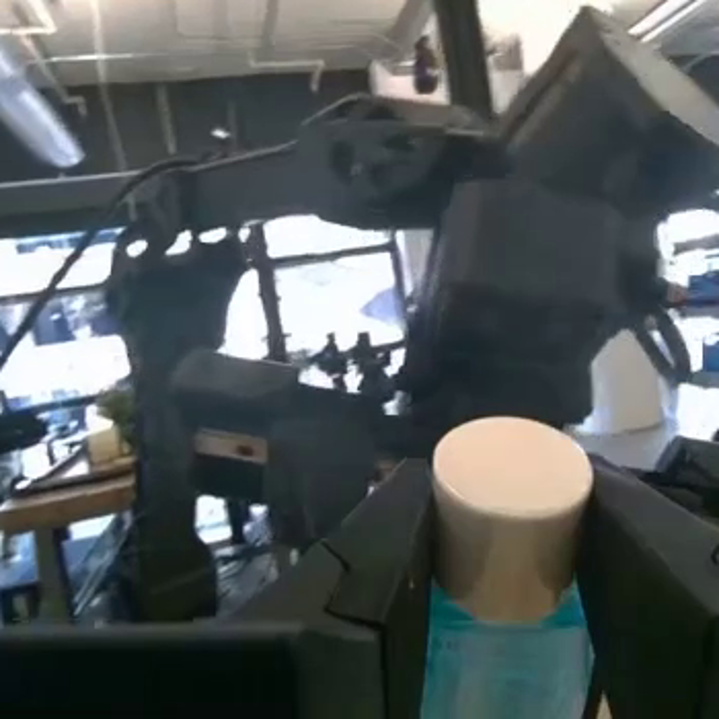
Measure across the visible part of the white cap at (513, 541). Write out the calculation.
Actual size ~ 2.9 cm
Endpoints: (513, 418), (513, 621)
Apparent size = 621 - 418 = 203 px
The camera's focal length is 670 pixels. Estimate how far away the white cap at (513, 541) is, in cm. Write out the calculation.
Depth = focal length * actual size / apparent size = 670 * 2.9 / 203 = 9.6 cm
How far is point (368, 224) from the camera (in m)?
0.282
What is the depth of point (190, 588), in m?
0.550
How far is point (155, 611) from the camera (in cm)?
53.6
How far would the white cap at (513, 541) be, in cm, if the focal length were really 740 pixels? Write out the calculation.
Depth = focal length * actual size / apparent size = 740 * 2.9 / 203 = 10.6 cm
